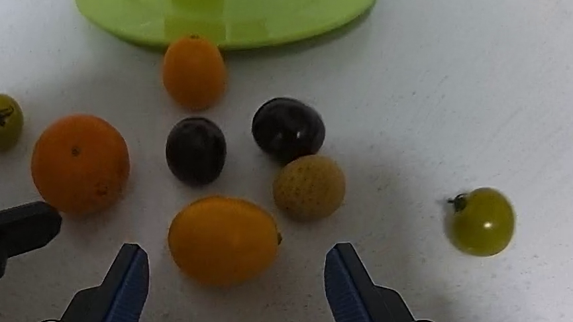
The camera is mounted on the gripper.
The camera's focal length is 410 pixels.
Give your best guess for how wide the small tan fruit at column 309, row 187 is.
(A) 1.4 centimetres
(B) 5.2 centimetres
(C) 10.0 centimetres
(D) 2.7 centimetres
D
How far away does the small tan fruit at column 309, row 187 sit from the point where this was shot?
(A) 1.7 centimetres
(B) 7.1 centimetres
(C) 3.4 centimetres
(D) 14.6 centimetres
D
